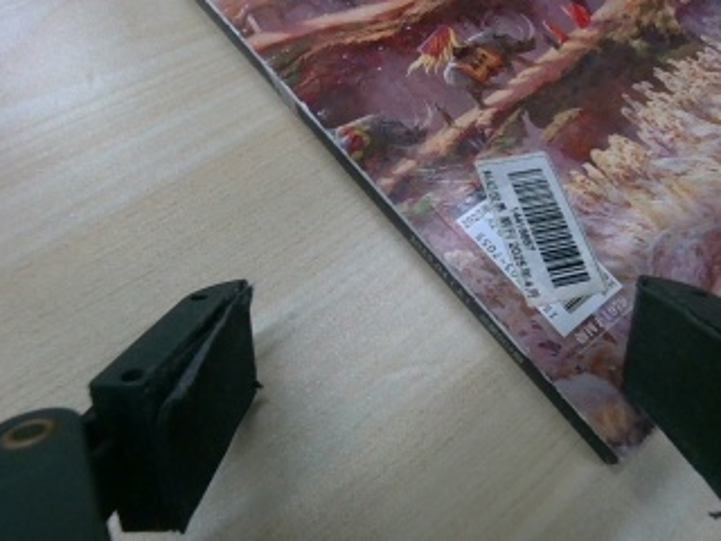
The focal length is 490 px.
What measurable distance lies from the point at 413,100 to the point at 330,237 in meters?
0.044

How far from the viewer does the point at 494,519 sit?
92mm

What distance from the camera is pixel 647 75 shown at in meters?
0.134

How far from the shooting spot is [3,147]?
0.433ft

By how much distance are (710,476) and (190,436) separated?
0.074 meters

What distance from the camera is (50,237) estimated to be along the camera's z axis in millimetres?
120

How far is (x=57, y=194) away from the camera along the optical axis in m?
0.126

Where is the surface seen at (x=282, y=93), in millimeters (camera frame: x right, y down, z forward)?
(-21, -48, 135)

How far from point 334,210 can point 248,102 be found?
0.141ft

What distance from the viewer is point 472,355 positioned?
106mm

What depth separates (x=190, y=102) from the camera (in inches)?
5.45

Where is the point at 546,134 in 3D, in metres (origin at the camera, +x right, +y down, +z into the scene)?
(0.049, -0.036, 0.124)

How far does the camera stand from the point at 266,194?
125 mm

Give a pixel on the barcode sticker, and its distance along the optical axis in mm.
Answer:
(546,231), 111 mm

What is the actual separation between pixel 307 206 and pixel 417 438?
0.200 feet

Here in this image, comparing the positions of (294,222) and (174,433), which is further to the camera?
(294,222)

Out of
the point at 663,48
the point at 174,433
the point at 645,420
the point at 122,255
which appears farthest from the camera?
the point at 663,48

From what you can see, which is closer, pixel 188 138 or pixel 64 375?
pixel 64 375
